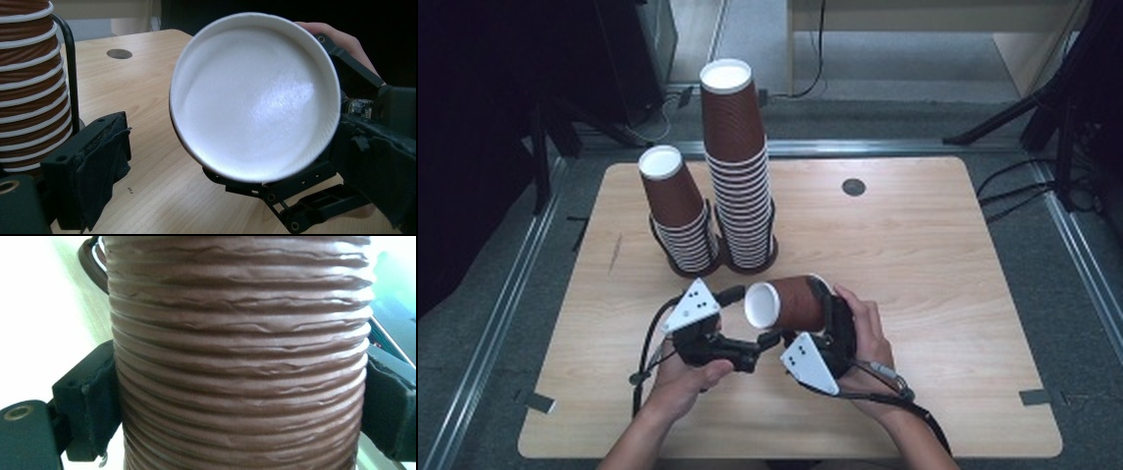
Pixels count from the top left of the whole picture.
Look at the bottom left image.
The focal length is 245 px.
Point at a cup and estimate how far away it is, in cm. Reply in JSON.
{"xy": [239, 340], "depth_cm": 5.0}
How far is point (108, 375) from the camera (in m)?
0.071
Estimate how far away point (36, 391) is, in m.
0.138
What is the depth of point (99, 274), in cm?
25.7
